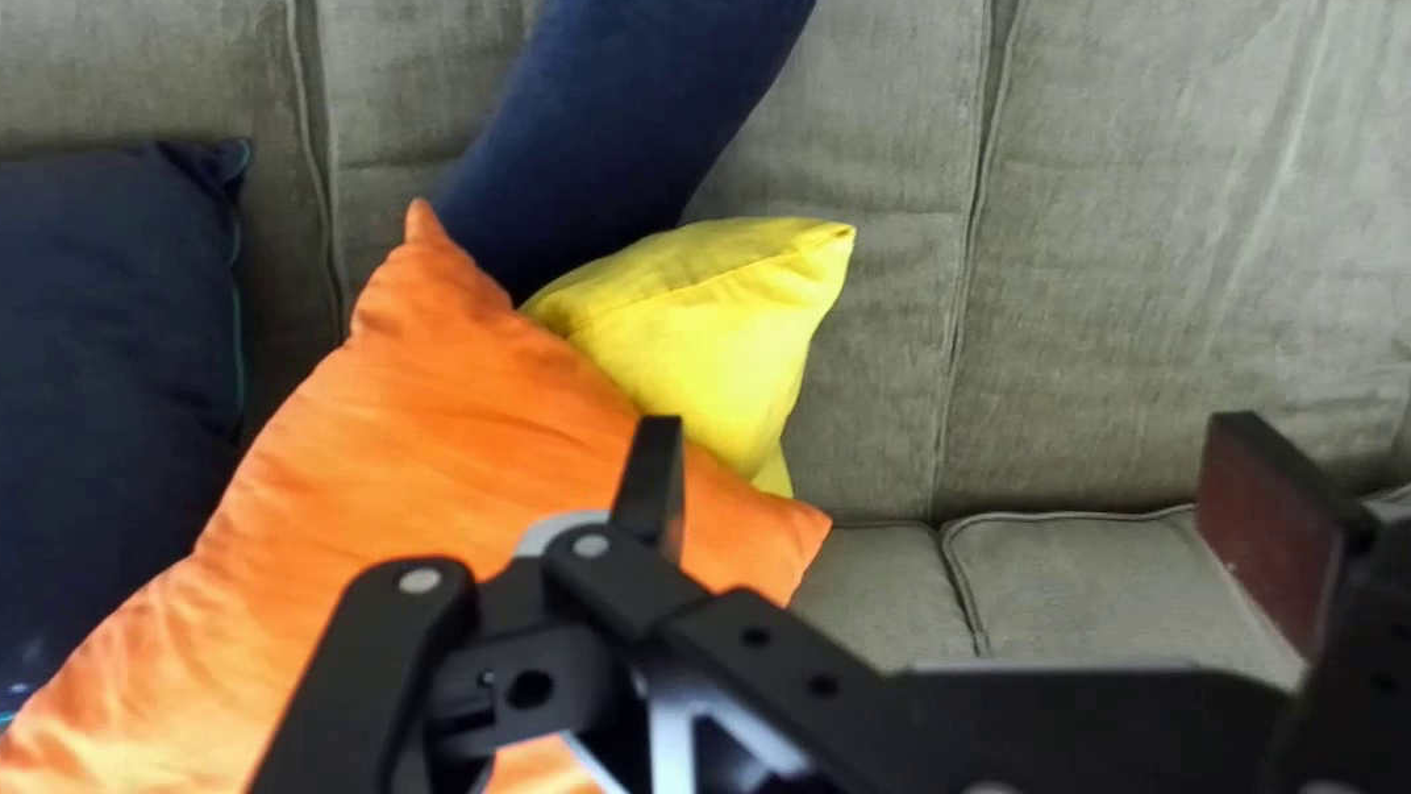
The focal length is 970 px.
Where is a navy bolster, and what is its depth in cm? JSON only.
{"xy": [641, 71], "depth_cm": 65.0}
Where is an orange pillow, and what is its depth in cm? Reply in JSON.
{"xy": [417, 437], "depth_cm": 52.7}
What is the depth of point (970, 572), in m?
0.94
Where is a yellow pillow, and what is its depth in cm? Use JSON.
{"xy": [707, 321], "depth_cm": 64.9}
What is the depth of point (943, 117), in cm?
86.4
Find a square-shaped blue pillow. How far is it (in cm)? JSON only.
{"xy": [62, 400], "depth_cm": 59.1}
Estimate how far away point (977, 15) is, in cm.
83.9
